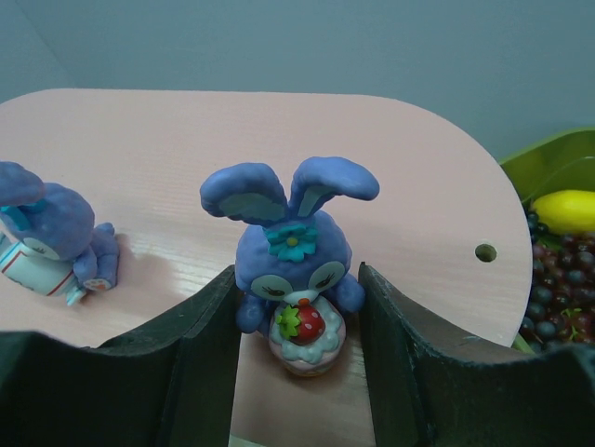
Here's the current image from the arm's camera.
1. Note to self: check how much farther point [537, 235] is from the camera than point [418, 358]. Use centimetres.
40.4 centimeters
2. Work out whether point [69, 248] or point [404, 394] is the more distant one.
point [69, 248]
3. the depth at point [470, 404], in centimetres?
5.3 centimeters
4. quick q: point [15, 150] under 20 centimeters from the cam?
no
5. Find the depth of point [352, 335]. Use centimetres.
14.2 centimeters
